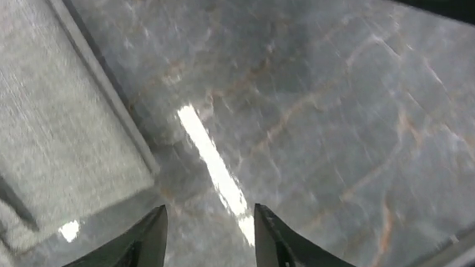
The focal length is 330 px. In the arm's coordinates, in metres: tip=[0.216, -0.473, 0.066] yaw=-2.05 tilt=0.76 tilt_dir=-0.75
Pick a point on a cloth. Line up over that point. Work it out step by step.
Cloth: pixel (40, 153)
Spot straight below the gripper: (189, 191)
Error right in the picture: about -0.082 m
Error up in the picture: about 0.025 m
Picture right, in the arm's axes = (cos(yaw), sin(yaw)) = (cos(-2.05), sin(-2.05)) = (-0.461, -0.887)
Picture up, in the arm's axes = (-sin(yaw), cos(yaw)) = (0.887, -0.461)
Move = error right * picture right + error up * picture up = -0.082 * (-0.461, -0.887) + 0.025 * (0.887, -0.461) = (0.060, 0.061) m
Goal = tip + move = (0.216, -0.473) + (0.060, 0.061) = (0.276, -0.412) m
Distance to move = sqrt(0.060^2 + 0.061^2) = 0.086 m
Lined up to begin with (within 0.02 m)? 0.086 >= 0.02, so no
